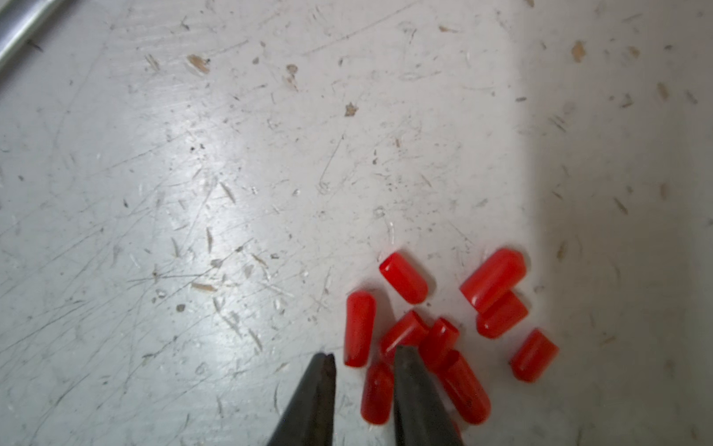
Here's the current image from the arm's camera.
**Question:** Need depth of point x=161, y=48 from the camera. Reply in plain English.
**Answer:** Point x=161, y=48 appears at a camera distance of 3.8in.

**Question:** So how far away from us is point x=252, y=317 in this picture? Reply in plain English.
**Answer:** From where the picture was taken, point x=252, y=317 is about 4.4in away.

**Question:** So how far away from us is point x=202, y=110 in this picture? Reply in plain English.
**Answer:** The scene depth at point x=202, y=110 is 3.9in.

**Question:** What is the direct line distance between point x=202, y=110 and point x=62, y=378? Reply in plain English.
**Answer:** Point x=202, y=110 and point x=62, y=378 sit about 4.3in from each other.

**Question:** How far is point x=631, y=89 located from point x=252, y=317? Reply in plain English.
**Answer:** Going straight from point x=631, y=89 to point x=252, y=317 covers 6.1in.

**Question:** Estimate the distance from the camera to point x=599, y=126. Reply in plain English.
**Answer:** In this image, the depth of point x=599, y=126 is roughly 4.0in.

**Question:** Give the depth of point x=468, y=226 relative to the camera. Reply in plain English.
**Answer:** From the viewpoint of this photo, point x=468, y=226 is 4.2in away.

